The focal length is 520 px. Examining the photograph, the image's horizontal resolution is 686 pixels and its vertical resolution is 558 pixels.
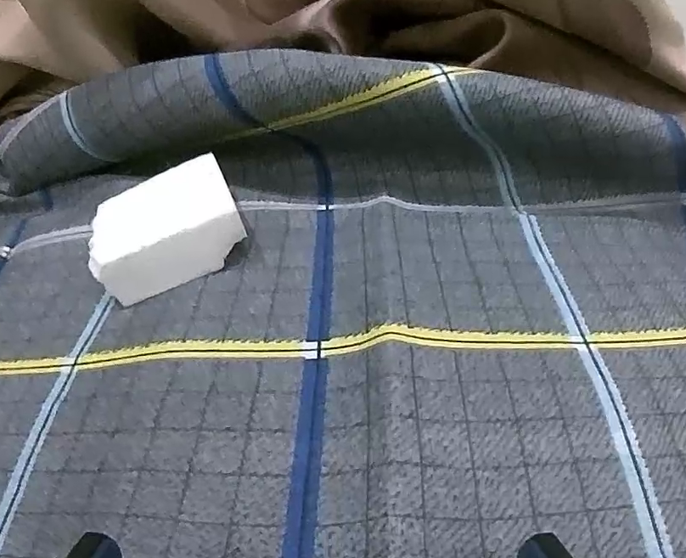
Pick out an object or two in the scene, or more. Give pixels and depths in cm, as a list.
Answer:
- grey plaid cloth (406, 454): 15.0 cm
- white foam block (165, 228): 22.2 cm

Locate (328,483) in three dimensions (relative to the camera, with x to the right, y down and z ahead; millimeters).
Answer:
(-4, 59, 144)

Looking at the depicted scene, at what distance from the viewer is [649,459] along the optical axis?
0.459 feet

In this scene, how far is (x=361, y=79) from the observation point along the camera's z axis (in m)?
0.249

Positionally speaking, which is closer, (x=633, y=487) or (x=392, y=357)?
(x=633, y=487)

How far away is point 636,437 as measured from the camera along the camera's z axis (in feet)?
0.483

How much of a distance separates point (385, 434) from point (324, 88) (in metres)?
0.177

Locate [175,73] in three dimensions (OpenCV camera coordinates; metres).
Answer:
(-0.092, -0.121, 0.272)

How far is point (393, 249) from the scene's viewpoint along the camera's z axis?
0.246 metres

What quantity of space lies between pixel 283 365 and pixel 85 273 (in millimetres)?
141

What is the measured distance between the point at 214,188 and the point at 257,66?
73 mm

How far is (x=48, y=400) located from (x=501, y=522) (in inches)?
6.87

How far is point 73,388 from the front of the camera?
0.614 ft

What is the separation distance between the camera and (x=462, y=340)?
192mm

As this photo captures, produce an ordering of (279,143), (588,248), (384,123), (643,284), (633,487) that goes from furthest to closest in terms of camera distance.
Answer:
(279,143)
(384,123)
(588,248)
(643,284)
(633,487)

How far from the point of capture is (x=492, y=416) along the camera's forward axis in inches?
6.30

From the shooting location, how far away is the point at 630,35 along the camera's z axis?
0.243 meters

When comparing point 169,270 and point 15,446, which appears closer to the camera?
point 15,446
